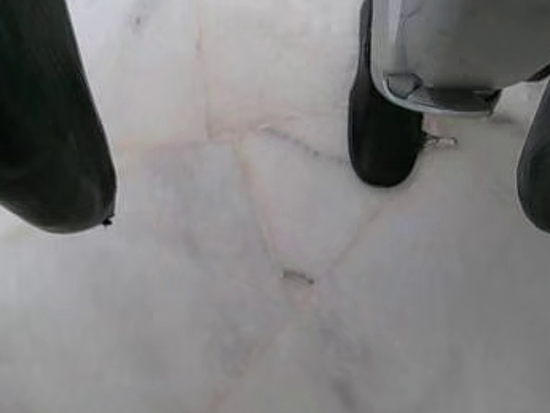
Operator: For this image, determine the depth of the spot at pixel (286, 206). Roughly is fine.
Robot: 645 mm
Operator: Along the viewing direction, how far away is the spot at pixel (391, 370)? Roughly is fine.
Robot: 633 mm
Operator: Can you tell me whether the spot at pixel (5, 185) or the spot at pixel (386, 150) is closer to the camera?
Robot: the spot at pixel (5, 185)
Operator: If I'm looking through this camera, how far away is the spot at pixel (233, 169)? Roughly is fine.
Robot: 650 mm
